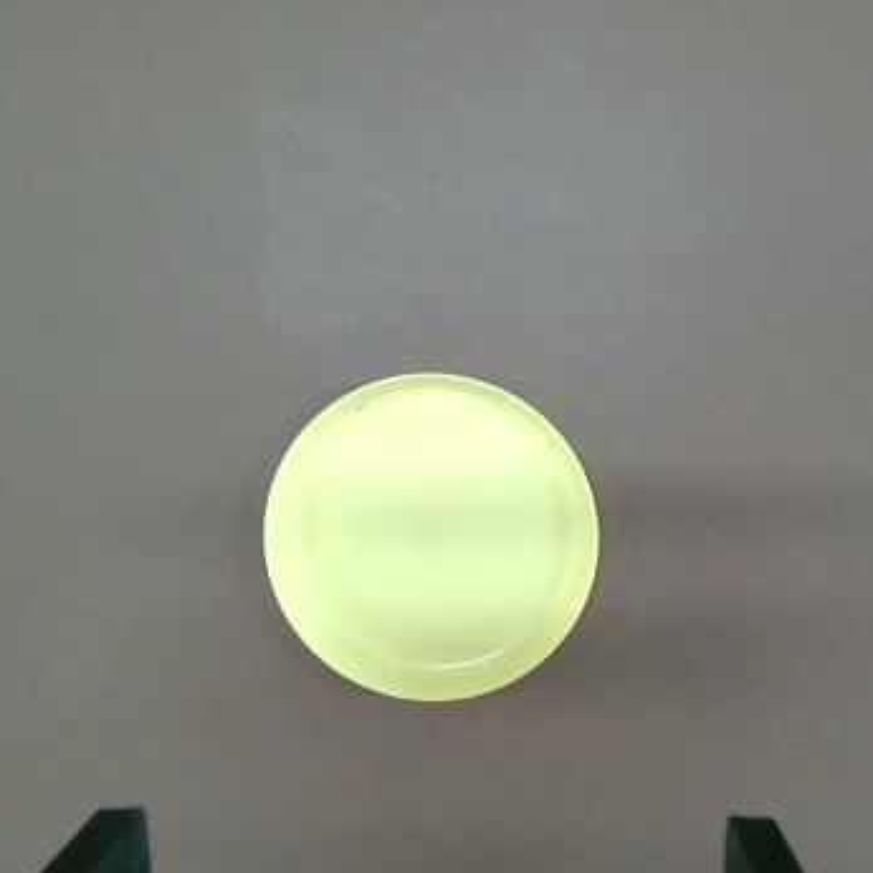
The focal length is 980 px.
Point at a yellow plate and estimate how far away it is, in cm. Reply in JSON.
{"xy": [433, 520], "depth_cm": 55.5}
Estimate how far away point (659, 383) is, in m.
0.55
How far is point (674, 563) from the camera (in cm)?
56.4
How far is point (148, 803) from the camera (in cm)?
58.4
